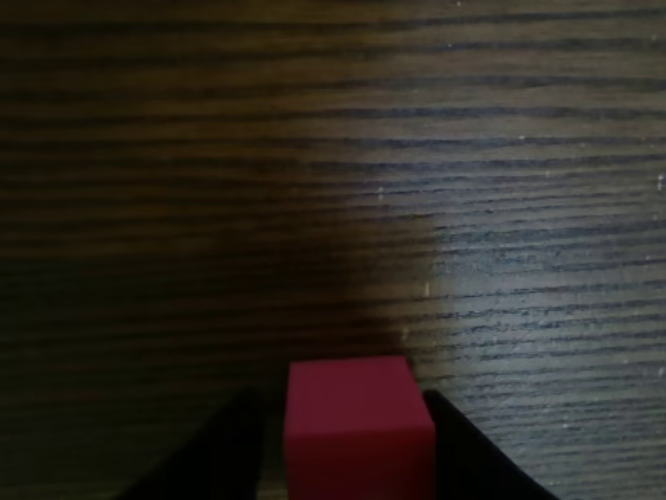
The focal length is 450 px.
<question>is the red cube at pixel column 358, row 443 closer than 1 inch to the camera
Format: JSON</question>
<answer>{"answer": false}</answer>
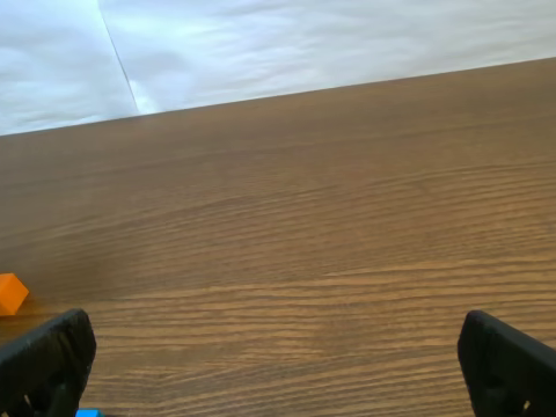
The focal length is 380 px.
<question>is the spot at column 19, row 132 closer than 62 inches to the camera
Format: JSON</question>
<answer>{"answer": true}</answer>
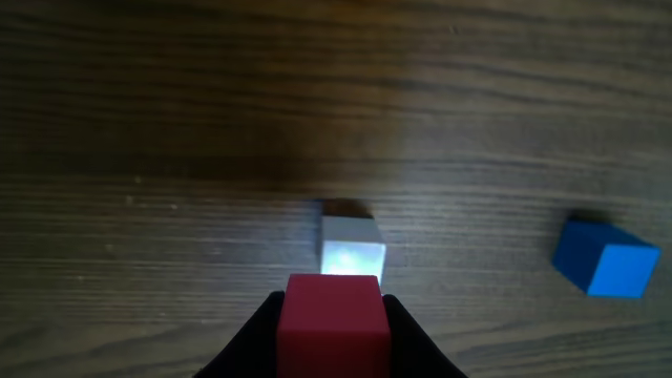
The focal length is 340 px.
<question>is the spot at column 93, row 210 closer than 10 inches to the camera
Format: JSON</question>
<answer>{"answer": true}</answer>
